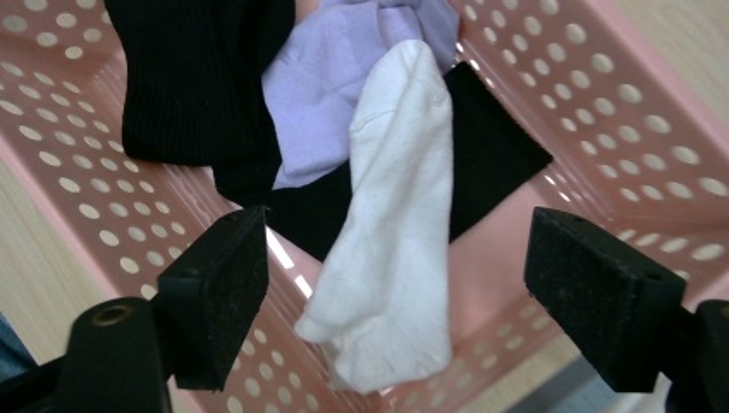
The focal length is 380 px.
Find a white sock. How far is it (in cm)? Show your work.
Location: (375, 314)
Endpoints: (373, 67), (373, 389)
Size in the image = 389 - 67 = 322 px
Real size ≈ 16.6 cm
Distance from the camera = focal length * real size / size in the image = 380 * 16.6 / 322 = 19.6 cm
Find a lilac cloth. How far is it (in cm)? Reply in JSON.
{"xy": [348, 33], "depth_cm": 19.8}
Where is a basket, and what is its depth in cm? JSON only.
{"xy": [611, 105], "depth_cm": 14.9}
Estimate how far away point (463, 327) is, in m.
0.209
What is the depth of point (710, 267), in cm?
12.8
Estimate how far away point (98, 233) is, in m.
0.157
